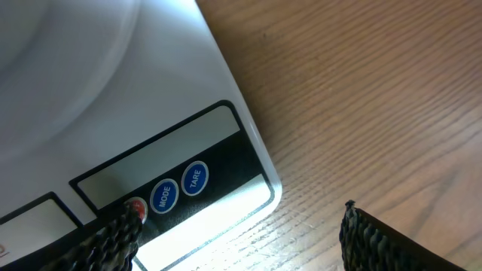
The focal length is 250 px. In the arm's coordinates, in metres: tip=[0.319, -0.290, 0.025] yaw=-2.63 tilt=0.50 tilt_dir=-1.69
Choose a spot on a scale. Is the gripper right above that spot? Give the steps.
Scale: at (128, 127)
Where the gripper would land: (229, 208)
Offset right in the picture ≈ -0.040 m
Offset up in the picture ≈ 0.037 m
Picture right, in the arm's axes = (cos(yaw), sin(yaw)) = (cos(-2.63), sin(-2.63)) = (-0.872, -0.490)
Picture up, in the arm's axes = (-sin(yaw), cos(yaw)) = (0.490, -0.872)
Move = offset right · picture right + offset up · picture up = -0.040 · (-0.872, -0.490) + 0.037 · (0.490, -0.872) = (0.053, -0.013) m
New position = tip + move = (0.319, -0.290) + (0.053, -0.013) = (0.372, -0.303) m
Distance to move = √(0.053² + (-0.013)²) = 0.055 m
Lined up (within 0.02 m)? 0.055 ≥ 0.02, so no
